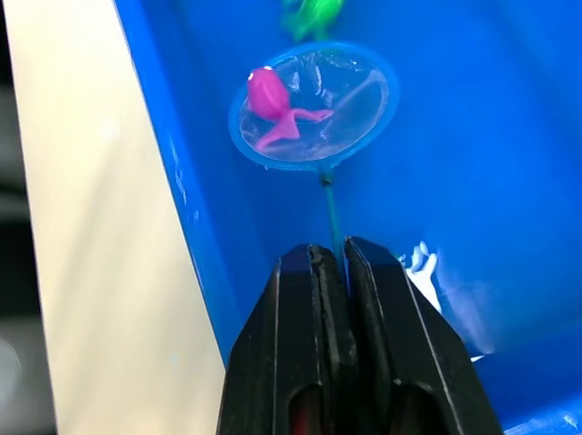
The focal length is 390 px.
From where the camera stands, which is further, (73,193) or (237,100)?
(73,193)

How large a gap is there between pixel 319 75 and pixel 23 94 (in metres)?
0.230

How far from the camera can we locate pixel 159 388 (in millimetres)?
200

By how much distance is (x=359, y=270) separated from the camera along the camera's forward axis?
7.5 cm

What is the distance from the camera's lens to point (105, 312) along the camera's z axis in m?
0.219

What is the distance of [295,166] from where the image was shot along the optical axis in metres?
0.149

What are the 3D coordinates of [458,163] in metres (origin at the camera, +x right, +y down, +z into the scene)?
(0.079, -0.026, 0.183)

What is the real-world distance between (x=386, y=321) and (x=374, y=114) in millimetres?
116

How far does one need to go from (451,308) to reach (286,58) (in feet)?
0.437

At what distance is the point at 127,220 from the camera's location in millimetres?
231

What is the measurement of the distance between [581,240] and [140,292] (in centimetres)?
21.6

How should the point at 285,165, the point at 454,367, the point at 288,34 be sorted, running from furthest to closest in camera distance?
the point at 288,34, the point at 285,165, the point at 454,367

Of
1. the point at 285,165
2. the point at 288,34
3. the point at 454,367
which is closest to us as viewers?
the point at 454,367

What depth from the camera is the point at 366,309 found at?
0.221 feet

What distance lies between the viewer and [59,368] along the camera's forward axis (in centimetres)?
21.7

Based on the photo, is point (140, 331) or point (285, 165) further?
point (140, 331)

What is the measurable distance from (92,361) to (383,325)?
0.665 feet

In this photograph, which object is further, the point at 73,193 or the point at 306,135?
the point at 73,193

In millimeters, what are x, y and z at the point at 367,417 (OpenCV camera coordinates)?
(12, 31, 61)

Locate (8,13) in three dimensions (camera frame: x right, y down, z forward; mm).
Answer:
(-217, -157, 302)

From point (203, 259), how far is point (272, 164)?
0.048 meters

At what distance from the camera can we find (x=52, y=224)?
244mm

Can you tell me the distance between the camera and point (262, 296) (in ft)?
0.231
